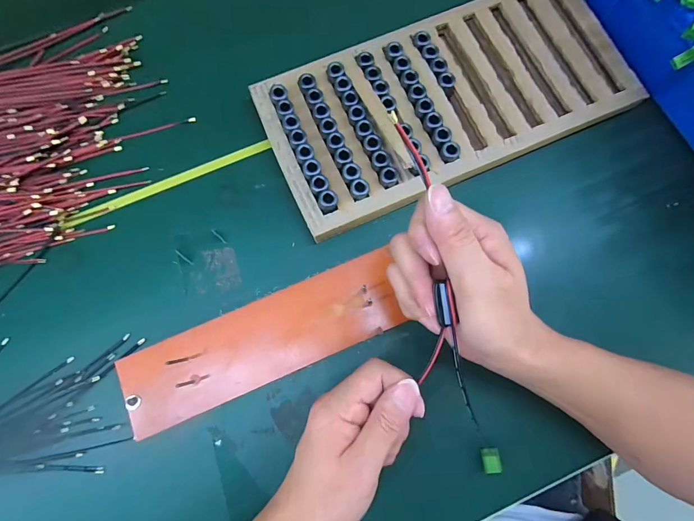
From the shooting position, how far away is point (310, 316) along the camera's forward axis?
0.315 meters

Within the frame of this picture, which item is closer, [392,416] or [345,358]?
[392,416]

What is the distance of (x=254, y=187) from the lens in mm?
350

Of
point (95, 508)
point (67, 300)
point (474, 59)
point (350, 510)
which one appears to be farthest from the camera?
point (474, 59)

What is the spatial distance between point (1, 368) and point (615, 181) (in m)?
0.611

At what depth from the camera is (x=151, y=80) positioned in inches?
14.96

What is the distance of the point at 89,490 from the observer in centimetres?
29.1

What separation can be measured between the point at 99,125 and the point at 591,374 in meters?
0.503

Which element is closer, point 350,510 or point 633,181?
point 350,510

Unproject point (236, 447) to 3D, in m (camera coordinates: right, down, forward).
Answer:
(-0.096, 0.162, 0.298)

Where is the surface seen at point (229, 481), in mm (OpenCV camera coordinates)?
(-100, 188, 292)

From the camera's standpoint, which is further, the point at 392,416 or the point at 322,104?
the point at 322,104

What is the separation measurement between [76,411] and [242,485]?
16.0 cm

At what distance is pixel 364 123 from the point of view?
0.333 metres

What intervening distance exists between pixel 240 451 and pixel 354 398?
136 mm

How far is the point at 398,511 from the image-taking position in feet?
0.927

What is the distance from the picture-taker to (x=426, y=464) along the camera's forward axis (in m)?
0.293

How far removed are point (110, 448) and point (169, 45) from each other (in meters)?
0.425

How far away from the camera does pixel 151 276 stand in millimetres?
329

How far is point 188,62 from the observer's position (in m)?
0.408

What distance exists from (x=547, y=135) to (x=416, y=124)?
0.127 metres

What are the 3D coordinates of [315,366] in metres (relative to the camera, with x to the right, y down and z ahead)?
(-0.029, 0.096, 0.309)

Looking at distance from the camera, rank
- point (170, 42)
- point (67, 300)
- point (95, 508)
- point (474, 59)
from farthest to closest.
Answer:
point (170, 42), point (474, 59), point (67, 300), point (95, 508)
